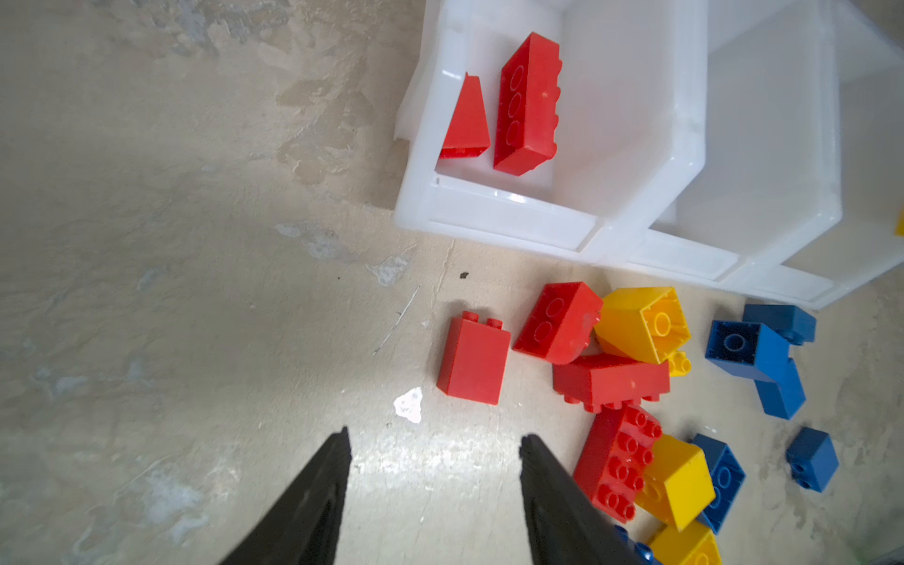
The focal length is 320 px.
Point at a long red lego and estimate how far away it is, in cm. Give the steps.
Position in the image: (472, 371)
Opposite edges: (444, 350), (505, 363)
Size in pixels = √((505 - 444)² + (363 - 350)²) = 62 px
Physical size ≈ 3.4 cm
Distance = focal length × physical size / size in pixels = 320 × 3.4 / 62 = 17.5 cm
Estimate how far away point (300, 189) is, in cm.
16.1
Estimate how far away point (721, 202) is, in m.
0.22
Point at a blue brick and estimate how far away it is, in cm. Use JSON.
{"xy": [726, 472], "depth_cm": 22.4}
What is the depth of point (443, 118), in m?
0.12
